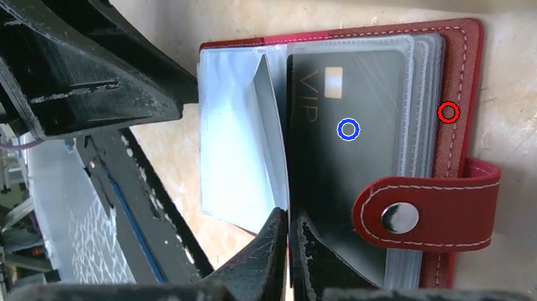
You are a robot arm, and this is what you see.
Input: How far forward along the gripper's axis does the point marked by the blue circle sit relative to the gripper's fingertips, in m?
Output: ~0.013 meters
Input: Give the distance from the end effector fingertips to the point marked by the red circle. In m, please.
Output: ~0.072 meters
